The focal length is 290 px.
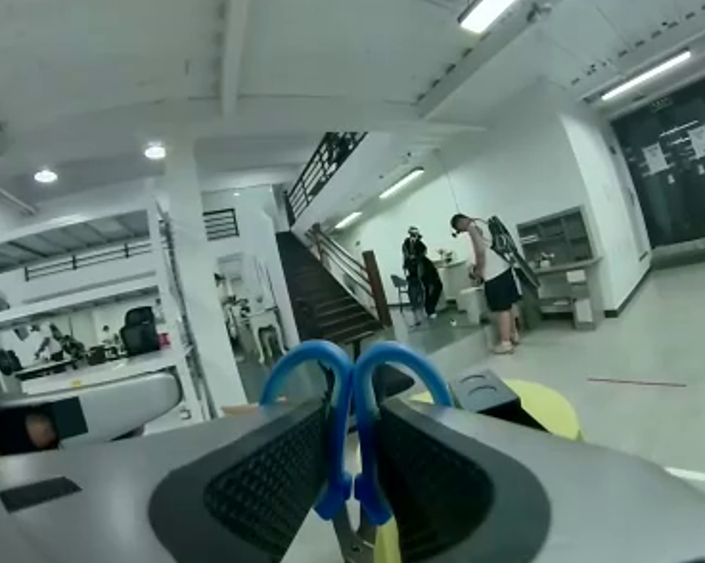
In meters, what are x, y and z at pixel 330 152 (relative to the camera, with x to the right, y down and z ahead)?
(-0.410, -2.331, 4.895)

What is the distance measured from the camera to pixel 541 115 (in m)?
2.589

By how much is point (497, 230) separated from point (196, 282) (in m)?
2.692

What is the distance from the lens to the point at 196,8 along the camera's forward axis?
1067 mm

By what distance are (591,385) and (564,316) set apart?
1.670 metres

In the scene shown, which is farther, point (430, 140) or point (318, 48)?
point (430, 140)

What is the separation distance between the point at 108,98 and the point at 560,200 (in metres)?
4.261

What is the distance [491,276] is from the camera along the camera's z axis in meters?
2.698

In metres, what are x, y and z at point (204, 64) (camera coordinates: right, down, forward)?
(-1.013, -1.432, 1.506)

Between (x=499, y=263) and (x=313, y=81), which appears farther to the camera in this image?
(x=499, y=263)

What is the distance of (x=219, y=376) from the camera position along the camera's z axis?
1.807 meters

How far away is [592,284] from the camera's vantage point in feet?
8.415

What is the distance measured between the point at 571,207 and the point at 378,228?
12.226ft

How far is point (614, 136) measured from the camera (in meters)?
3.325

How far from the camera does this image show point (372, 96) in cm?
239.8

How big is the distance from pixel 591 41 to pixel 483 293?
2933 mm

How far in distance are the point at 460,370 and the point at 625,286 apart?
225.2 centimetres

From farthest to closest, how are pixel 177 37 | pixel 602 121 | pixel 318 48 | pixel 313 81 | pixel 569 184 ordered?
1. pixel 602 121
2. pixel 569 184
3. pixel 313 81
4. pixel 318 48
5. pixel 177 37

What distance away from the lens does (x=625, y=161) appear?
133.64 inches

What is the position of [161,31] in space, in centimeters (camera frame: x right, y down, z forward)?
(-111.7, -140.1, 113.2)

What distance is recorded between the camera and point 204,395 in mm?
1724

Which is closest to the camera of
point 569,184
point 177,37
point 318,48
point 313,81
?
point 177,37

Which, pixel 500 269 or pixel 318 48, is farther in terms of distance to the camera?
pixel 500 269
